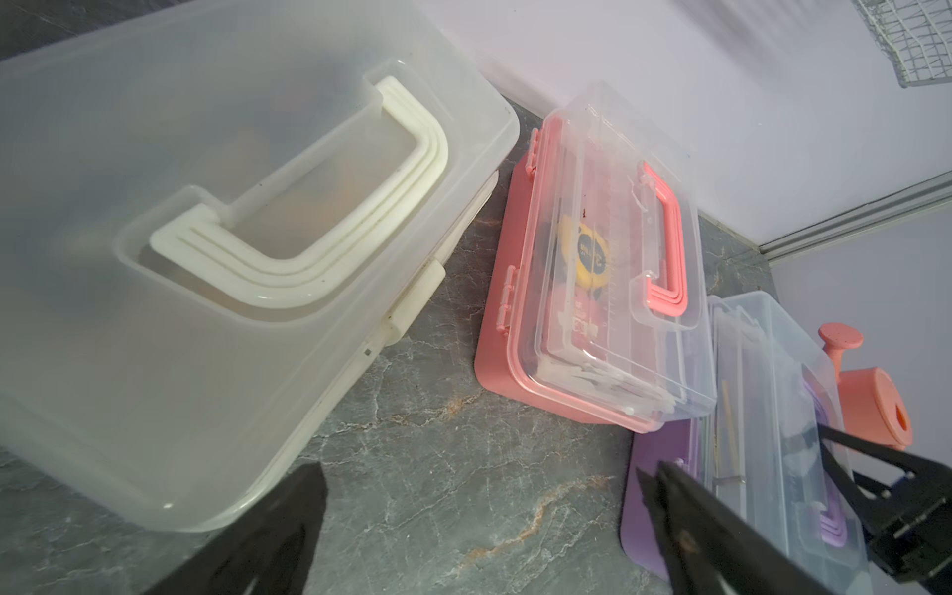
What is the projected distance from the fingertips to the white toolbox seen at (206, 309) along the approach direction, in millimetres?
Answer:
Approx. 39 mm.
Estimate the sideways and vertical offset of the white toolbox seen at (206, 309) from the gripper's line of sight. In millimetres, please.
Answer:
Left: 94 mm, up: 31 mm.
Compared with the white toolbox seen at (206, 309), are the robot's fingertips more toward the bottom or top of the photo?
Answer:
Bottom.
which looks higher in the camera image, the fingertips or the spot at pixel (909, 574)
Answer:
The fingertips.
